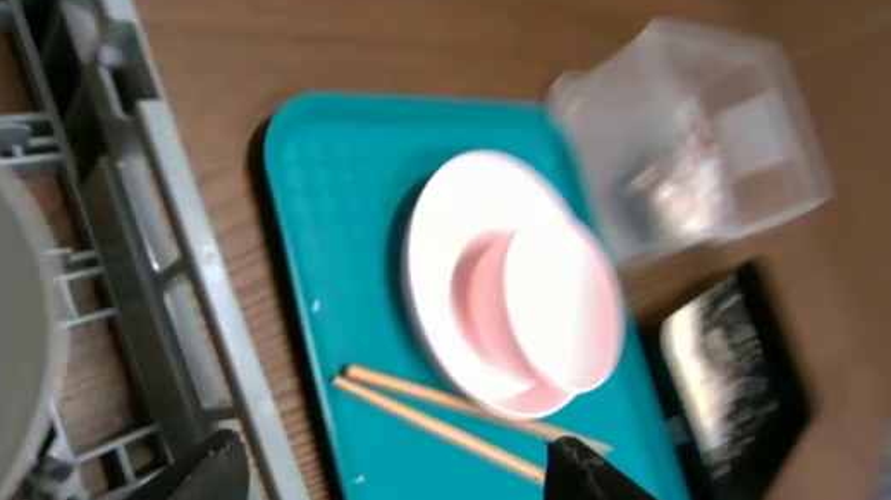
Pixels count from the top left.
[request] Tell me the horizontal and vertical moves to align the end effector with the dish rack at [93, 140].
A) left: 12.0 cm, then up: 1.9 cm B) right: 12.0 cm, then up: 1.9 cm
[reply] A
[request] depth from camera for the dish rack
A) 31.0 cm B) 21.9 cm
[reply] B
